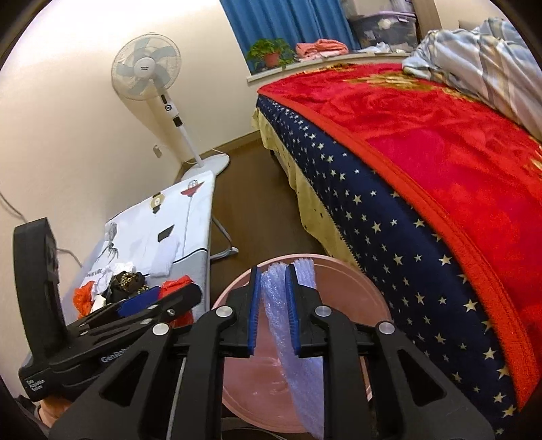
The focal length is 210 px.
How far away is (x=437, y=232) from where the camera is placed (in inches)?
4.72

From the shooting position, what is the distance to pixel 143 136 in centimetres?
106.4

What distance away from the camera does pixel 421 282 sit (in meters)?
0.13

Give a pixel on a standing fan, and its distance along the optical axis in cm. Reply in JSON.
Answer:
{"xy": [149, 68], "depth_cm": 77.0}

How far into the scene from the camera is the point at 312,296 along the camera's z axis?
0.298 ft

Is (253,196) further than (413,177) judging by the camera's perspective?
Yes

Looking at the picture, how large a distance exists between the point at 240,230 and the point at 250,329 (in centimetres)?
88.4

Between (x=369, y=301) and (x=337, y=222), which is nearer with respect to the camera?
(x=369, y=301)

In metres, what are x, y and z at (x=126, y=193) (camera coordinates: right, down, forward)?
(-0.683, -0.136, 0.805)

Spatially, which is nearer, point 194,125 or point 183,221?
point 183,221

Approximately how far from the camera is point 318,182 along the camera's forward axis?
32.5 cm

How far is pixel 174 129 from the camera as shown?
1357 mm

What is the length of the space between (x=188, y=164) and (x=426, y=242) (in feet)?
5.57

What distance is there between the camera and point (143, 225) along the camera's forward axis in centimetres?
52.8

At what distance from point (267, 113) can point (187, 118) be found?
3.252 ft

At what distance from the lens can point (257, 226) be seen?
36.71 inches

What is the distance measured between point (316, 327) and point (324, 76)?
877 millimetres

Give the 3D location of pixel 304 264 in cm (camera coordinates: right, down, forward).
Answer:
(2.4, 3.1, 14.6)
